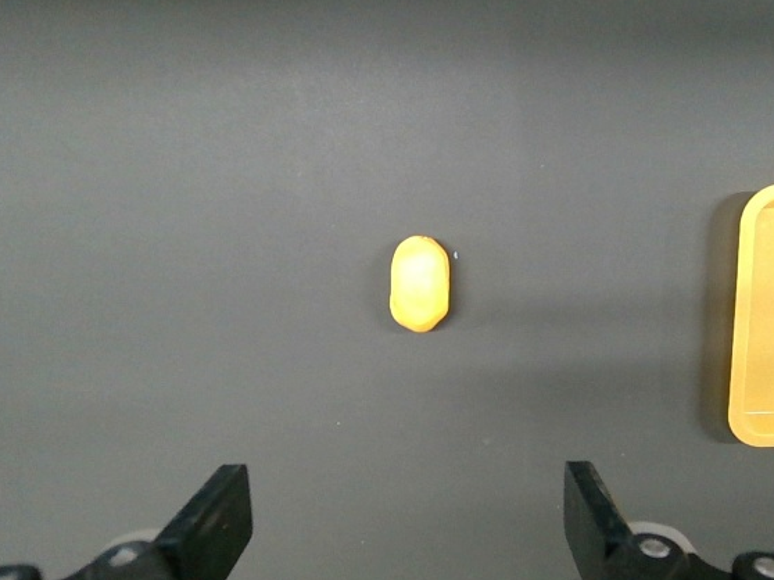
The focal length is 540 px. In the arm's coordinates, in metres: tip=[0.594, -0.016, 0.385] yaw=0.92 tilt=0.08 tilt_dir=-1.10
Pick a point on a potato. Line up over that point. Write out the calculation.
Potato: pixel (420, 285)
Where the gripper would land: (443, 303)
Error right in the image: about -0.020 m
Error up in the image: about 0.019 m
Image right, in the arm's axes = (cos(yaw), sin(yaw)) = (cos(0.92), sin(0.92)) = (0.606, 0.796)
Image up, in the arm's axes = (-sin(yaw), cos(yaw)) = (-0.796, 0.606)
Move = error right * image right + error up * image up = -0.020 * (0.606, 0.796) + 0.019 * (-0.796, 0.606) = (-0.027, -0.004) m
Goal = tip + move = (0.594, -0.016) + (-0.027, -0.004) = (0.567, -0.020) m
Distance to move = sqrt((-0.027)^2 + (-0.004)^2) = 0.027 m
Lined up to begin with (within 0.02 m)? 0.027 >= 0.02, so no
